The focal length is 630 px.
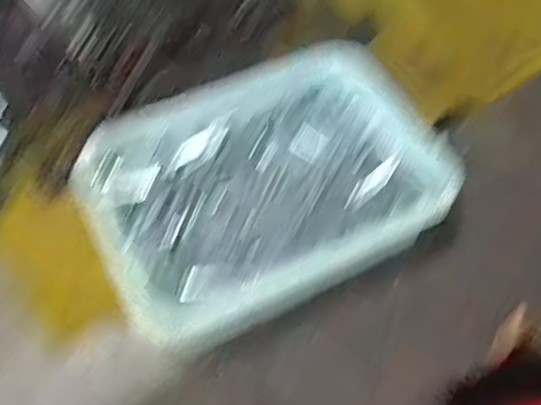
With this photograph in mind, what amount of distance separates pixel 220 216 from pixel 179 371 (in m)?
0.087

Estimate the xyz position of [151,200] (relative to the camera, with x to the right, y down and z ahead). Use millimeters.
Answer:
(-64, -1, 337)

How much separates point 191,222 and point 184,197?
0.049 ft

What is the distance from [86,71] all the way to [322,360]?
231 millimetres

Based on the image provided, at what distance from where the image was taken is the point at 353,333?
32.4 centimetres

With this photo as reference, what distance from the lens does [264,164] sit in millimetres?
370

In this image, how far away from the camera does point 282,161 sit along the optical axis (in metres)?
0.371

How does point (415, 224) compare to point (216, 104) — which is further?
point (216, 104)

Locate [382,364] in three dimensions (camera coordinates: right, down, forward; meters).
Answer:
(0.056, 0.081, 0.319)

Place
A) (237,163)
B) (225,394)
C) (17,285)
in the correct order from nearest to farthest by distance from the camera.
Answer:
(225,394), (17,285), (237,163)

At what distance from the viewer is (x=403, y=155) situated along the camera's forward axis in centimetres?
34.1

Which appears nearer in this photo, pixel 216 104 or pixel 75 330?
pixel 75 330

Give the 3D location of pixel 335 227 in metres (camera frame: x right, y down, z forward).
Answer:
(0.036, 0.014, 0.345)

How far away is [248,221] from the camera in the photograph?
0.351m

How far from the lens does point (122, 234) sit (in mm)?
322

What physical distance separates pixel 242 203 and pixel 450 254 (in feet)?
0.399

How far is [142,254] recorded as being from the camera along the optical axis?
1.058ft

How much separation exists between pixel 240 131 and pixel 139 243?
9.5 cm

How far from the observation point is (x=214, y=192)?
1.162 ft

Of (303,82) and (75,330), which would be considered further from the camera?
(303,82)

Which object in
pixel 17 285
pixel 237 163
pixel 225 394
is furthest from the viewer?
pixel 237 163

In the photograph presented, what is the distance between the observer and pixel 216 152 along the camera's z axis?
0.364 m

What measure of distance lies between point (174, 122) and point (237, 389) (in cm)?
15.4
